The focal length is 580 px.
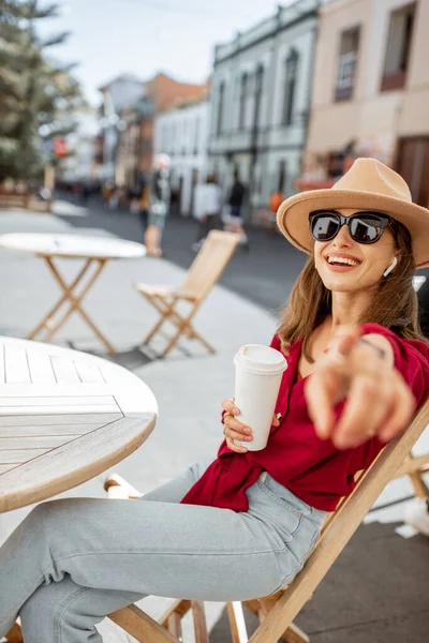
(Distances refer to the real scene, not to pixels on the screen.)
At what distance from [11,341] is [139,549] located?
113 centimetres

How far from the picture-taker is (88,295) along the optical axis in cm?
728

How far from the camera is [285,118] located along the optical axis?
2258 centimetres

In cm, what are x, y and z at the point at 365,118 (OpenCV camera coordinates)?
(449, -605, 1723)

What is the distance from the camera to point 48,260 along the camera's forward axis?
4730mm

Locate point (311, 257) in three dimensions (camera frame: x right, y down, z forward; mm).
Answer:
(294, -193, 1754)

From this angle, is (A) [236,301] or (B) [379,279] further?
(A) [236,301]

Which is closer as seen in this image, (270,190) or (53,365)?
(53,365)

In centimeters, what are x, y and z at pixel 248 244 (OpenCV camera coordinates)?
(91, -207, 1563)

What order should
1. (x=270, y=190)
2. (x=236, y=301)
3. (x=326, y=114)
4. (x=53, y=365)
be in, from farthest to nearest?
(x=270, y=190) > (x=326, y=114) > (x=236, y=301) > (x=53, y=365)

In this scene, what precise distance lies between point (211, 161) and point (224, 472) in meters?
29.9

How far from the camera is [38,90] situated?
2619cm

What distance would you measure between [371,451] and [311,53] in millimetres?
21579

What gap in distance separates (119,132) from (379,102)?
43.4 metres

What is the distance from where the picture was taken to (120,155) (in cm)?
5544

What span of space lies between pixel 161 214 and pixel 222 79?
2019cm

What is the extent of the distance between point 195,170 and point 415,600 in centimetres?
3184

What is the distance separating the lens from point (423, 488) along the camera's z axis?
263cm

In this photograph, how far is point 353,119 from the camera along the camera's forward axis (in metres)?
17.8

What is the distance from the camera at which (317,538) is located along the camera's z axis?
1470 mm

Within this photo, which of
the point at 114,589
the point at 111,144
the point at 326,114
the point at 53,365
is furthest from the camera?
the point at 111,144

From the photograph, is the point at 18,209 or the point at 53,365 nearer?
the point at 53,365

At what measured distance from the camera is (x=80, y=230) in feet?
53.8
